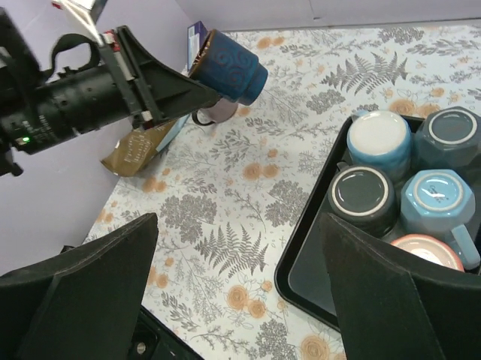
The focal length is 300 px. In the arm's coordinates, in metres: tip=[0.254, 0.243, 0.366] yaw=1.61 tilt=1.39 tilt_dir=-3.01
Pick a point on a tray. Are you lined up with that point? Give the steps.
Tray: pixel (301, 277)
Where the gripper would land if it went straight down: (356, 298)
Offset right in the image ≈ -0.076 m
Offset up in the image ≈ 0.035 m
Image right, in the arm's axes = (cos(yaw), sin(yaw)) = (cos(1.61), sin(1.61)) = (-0.039, 0.999)
Image up, in the arm's axes = (-sin(yaw), cos(yaw)) = (-0.999, -0.039)
Move = offset right × image right + offset up × image up = -0.076 × (-0.039, 0.999) + 0.035 × (-0.999, -0.039) = (-0.032, -0.077) m
Goal = tip + move = (0.254, 0.243) + (-0.032, -0.077) = (0.222, 0.166) m
Length of the move = √((-0.032)² + (-0.077)²) = 0.083 m
Lined up (within 0.02 m)? 0.083 ≥ 0.02, so no
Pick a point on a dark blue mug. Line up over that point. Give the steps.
Dark blue mug: pixel (224, 67)
Where the gripper would land if it went straight down: (356, 298)
Offset right in the image ≈ -0.056 m
Offset up in the image ≈ 0.214 m
Image right, in the arm's axes = (cos(yaw), sin(yaw)) = (cos(1.61), sin(1.61)) = (-0.039, 0.999)
Image up, in the arm's axes = (-sin(yaw), cos(yaw)) = (-0.999, -0.039)
Move = offset right × image right + offset up × image up = -0.056 × (-0.039, 0.999) + 0.214 × (-0.999, -0.039) = (-0.212, -0.064) m
Goal = tip + move = (0.254, 0.243) + (-0.212, -0.064) = (0.042, 0.179) m
Length of the move = √((-0.212)² + (-0.064)²) = 0.221 m
Lined up to begin with (within 0.02 m)? 0.221 ≥ 0.02, so no
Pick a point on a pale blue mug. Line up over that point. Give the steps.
Pale blue mug: pixel (379, 133)
Where the gripper would land if it went straight down: (356, 298)
Offset right in the image ≈ 0.082 m
Offset up in the image ≈ 0.199 m
Image right, in the arm's axes = (cos(yaw), sin(yaw)) = (cos(1.61), sin(1.61)) = (-0.039, 0.999)
Image up, in the arm's axes = (-sin(yaw), cos(yaw)) = (-0.999, -0.039)
Move = offset right × image right + offset up × image up = 0.082 × (-0.039, 0.999) + 0.199 × (-0.999, -0.039) = (-0.202, 0.074) m
Goal = tip + move = (0.254, 0.243) + (-0.202, 0.074) = (0.052, 0.317) m
Length of the move = √((-0.202)² + 0.074²) = 0.215 m
Lined up to begin with (within 0.02 m)? 0.215 ≥ 0.02, so no
